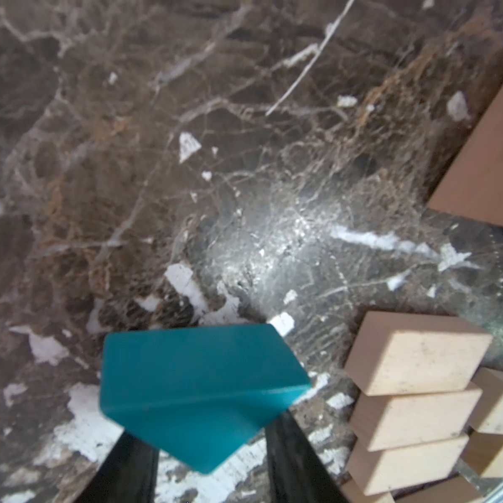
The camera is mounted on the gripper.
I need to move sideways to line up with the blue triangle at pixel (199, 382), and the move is 4 mm left.
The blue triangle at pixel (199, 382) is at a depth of 73 mm.
